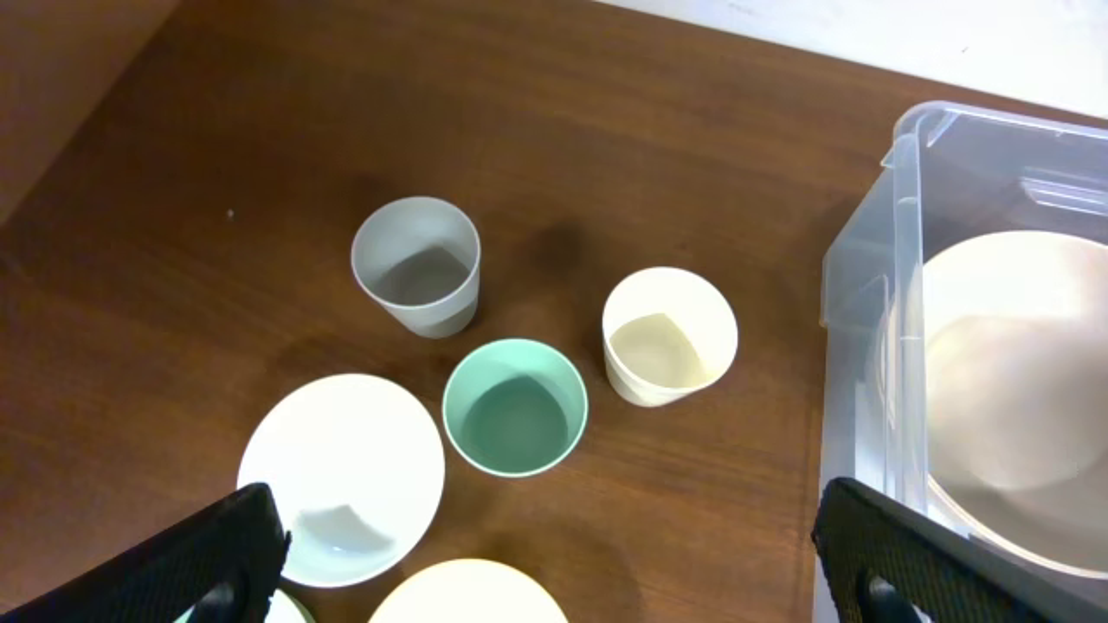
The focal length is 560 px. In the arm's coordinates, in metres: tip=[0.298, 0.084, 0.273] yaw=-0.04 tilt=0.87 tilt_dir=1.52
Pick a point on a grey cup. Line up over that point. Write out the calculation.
Grey cup: at (418, 243)
Going straight down, the gripper lands at: (549, 546)
Offset right in the image: about -0.093 m
Offset up in the image: about 0.192 m
Image right, in the arm's axes = (cos(yaw), sin(yaw)) = (cos(-0.04), sin(-0.04)) = (0.999, -0.040)
Image up, in the arm's axes = (-sin(yaw), cos(yaw)) = (0.040, 0.999)
Move = offset right * image right + offset up * image up = -0.093 * (0.999, -0.040) + 0.192 * (0.040, 0.999) = (-0.085, 0.196) m
Goal = tip + move = (0.298, 0.084) + (-0.085, 0.196) = (0.213, 0.280) m
Distance to move = sqrt((-0.085)^2 + 0.196^2) = 0.214 m
Lined up before moving (within 0.02 m)? 0.214 >= 0.02, so no
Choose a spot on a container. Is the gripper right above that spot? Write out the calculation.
Container: at (991, 172)
Going straight down, the gripper lands at: (549, 546)
Offset right in the image: about 0.267 m
Offset up in the image: about 0.209 m
Image right, in the arm's axes = (cos(yaw), sin(yaw)) = (cos(-0.04), sin(-0.04)) = (0.999, -0.040)
Image up, in the arm's axes = (-sin(yaw), cos(yaw)) = (0.040, 0.999)
Move = offset right * image right + offset up * image up = 0.267 * (0.999, -0.040) + 0.209 * (0.040, 0.999) = (0.275, 0.198) m
Goal = tip + move = (0.298, 0.084) + (0.275, 0.198) = (0.573, 0.282) m
Distance to move = sqrt(0.275^2 + 0.198^2) = 0.339 m
Lined up (within 0.02 m)? 0.339 >= 0.02, so no
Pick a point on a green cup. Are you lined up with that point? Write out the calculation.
Green cup: at (513, 398)
Going straight down, the gripper lands at: (549, 546)
Offset right in the image: about -0.026 m
Offset up in the image: about 0.092 m
Image right, in the arm's axes = (cos(yaw), sin(yaw)) = (cos(-0.04), sin(-0.04)) = (0.999, -0.040)
Image up, in the arm's axes = (-sin(yaw), cos(yaw)) = (0.040, 0.999)
Move = offset right * image right + offset up * image up = -0.026 * (0.999, -0.040) + 0.092 * (0.040, 0.999) = (-0.022, 0.093) m
Goal = tip + move = (0.298, 0.084) + (-0.022, 0.093) = (0.276, 0.177) m
Distance to move = sqrt((-0.022)^2 + 0.093^2) = 0.096 m
Lined up (within 0.02 m)? 0.096 >= 0.02, so no
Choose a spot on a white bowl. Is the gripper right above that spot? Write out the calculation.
White bowl: at (343, 450)
Going straight down, the gripper lands at: (549, 546)
Offset right in the image: about -0.137 m
Offset up in the image: about 0.057 m
Image right, in the arm's axes = (cos(yaw), sin(yaw)) = (cos(-0.04), sin(-0.04)) = (0.999, -0.040)
Image up, in the arm's axes = (-sin(yaw), cos(yaw)) = (0.040, 0.999)
Move = offset right * image right + offset up * image up = -0.137 * (0.999, -0.040) + 0.057 * (0.040, 0.999) = (-0.135, 0.062) m
Goal = tip + move = (0.298, 0.084) + (-0.135, 0.062) = (0.163, 0.146) m
Distance to move = sqrt((-0.135)^2 + 0.062^2) = 0.149 m
Lined up (within 0.02 m)? 0.149 >= 0.02, so no
